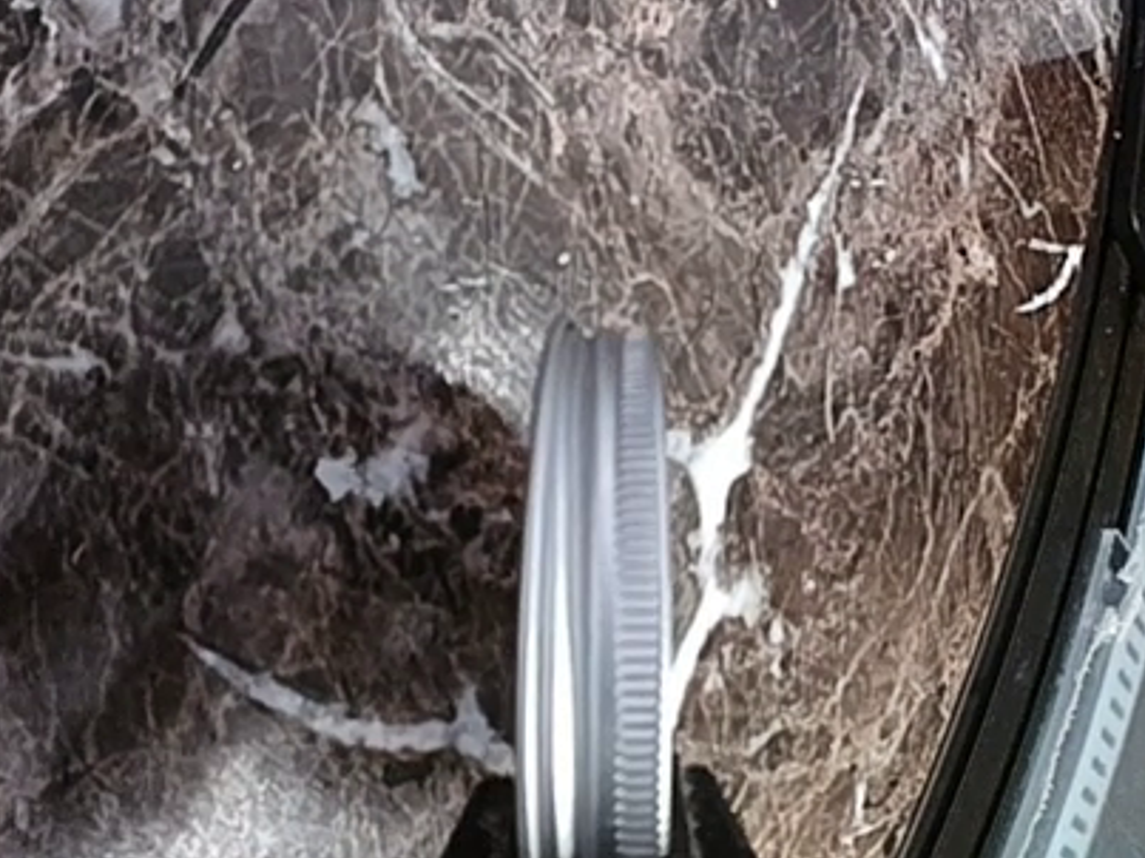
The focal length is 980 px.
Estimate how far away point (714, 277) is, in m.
0.183
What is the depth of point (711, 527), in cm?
17.6
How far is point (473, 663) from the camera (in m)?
0.143
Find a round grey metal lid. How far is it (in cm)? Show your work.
Pixel: (592, 759)
Edges: (521, 647), (669, 647)
Apparent size = 669 − 521 = 148 px
Physical size ≈ 1.2 cm
Distance from the camera = focal length × physical size / apparent size = 980 × 1.2 / 148 = 7.9 cm
